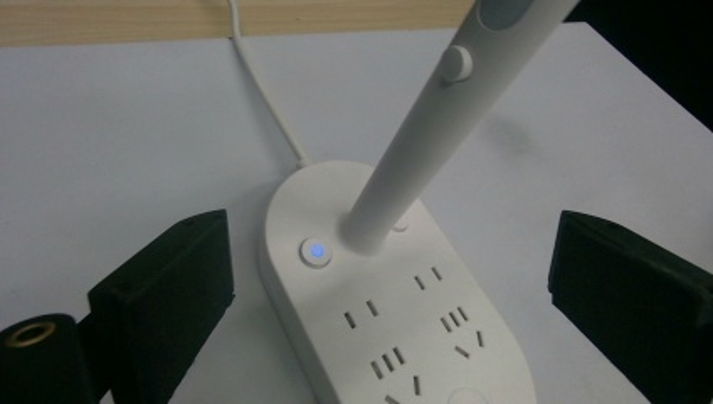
What is the distance between the camera and the point at 148,290 (cm)? Format: JSON
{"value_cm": 6.3}
I want the one farther from the camera, the round button located at 315,251 or the stem located at 421,137. Format: JSON
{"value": "round button"}
What's the distance to the point at 353,78 from the camera position (cm)? Format: JSON
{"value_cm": 31.4}
Camera-to-point at 54,95 range (cm)? Format: JSON
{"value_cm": 21.4}
What's the camera's distance to the point at 300,350 (cm)? Format: JSON
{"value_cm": 17.0}
In this photo, does the point at 586,256 lie less than 3 cm from the point the shot was taken from? Format: JSON
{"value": false}
Guess how far the point at 41,207 is from the lens. I need it in cm. Format: JSON
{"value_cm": 18.0}
